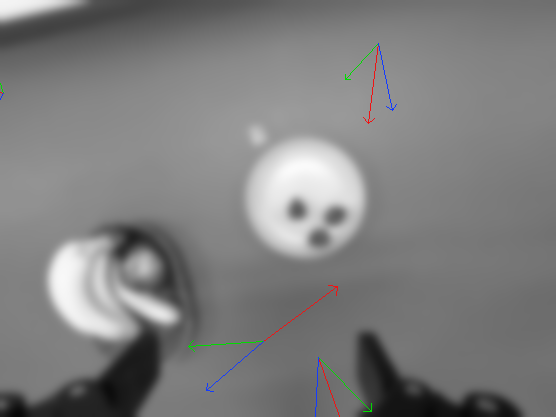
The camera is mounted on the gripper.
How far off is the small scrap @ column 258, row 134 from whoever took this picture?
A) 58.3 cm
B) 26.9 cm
A
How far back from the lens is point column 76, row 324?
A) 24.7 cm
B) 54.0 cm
B
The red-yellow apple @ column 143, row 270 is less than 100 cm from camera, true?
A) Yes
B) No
A
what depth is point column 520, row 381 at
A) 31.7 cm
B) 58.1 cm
B
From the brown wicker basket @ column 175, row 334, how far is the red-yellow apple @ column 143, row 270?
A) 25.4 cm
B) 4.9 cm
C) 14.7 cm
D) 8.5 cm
C
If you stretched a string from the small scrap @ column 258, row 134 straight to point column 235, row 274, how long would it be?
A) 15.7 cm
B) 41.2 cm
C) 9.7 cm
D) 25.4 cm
D
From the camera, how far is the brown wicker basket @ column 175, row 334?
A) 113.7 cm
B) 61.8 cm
B
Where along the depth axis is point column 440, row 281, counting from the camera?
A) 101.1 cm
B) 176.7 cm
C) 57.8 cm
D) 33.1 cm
C
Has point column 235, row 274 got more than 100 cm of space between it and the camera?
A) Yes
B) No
B
